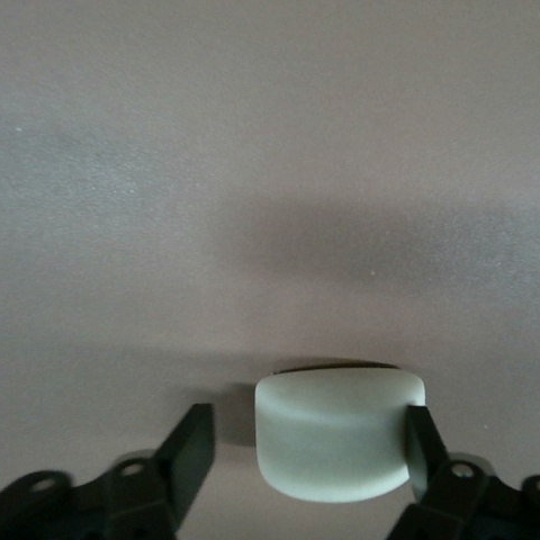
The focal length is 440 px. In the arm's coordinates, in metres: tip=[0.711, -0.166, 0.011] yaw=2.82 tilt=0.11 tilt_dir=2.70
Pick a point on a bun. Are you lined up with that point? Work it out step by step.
Bun: at (334, 434)
Where the gripper would land: (308, 439)
Offset right in the picture ≈ 0.009 m
Offset up in the picture ≈ 0.012 m
Picture right, in the arm's axes = (cos(yaw), sin(yaw)) = (cos(2.82), sin(2.82)) = (-0.949, 0.316)
Picture up, in the arm's axes = (-sin(yaw), cos(yaw)) = (-0.316, -0.949)
Move = offset right × picture right + offset up × picture up = 0.009 × (-0.949, 0.316) + 0.012 × (-0.316, -0.949) = (-0.012, -0.009) m
Goal = tip + move = (0.711, -0.166) + (-0.012, -0.009) = (0.699, -0.175) m
Length of the move = √((-0.012)² + (-0.009)²) = 0.015 m
Lined up (within 0.02 m)? 0.015 < 0.02, so yes
